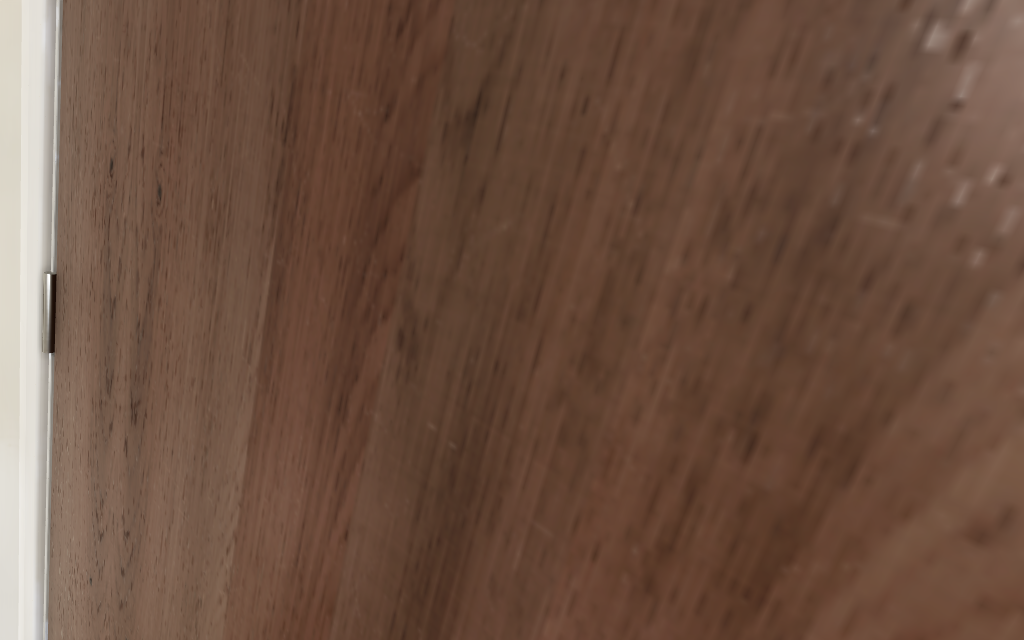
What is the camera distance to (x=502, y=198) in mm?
227

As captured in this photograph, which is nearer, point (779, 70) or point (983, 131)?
point (983, 131)

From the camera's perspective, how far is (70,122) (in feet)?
1.72

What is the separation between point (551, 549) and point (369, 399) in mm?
121

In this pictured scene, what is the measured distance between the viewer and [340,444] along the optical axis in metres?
0.31

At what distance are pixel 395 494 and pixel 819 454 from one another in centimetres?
19.6

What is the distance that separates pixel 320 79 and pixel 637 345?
22.1 cm

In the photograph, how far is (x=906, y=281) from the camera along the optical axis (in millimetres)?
149

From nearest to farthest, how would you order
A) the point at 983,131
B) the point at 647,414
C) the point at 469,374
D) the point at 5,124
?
the point at 983,131
the point at 647,414
the point at 469,374
the point at 5,124

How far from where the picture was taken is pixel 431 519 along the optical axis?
26.7 cm

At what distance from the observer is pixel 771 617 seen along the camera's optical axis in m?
0.18

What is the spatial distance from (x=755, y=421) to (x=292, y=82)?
289 mm

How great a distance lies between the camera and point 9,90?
24.72 inches

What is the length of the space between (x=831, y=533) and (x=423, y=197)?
201mm

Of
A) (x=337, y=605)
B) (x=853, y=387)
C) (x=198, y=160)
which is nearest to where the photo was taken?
(x=853, y=387)

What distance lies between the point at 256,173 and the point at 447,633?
0.28m

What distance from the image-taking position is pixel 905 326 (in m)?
0.15

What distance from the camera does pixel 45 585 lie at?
0.70m

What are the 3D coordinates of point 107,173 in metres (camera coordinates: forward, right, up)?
(0.478, -0.348, 0.126)

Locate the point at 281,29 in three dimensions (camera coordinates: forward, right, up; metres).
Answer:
(0.310, -0.129, 0.162)

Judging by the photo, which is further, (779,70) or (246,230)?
(246,230)

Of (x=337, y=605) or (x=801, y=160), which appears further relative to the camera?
(x=337, y=605)

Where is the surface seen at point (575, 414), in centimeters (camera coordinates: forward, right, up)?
(21.4, 2.4, -3.6)
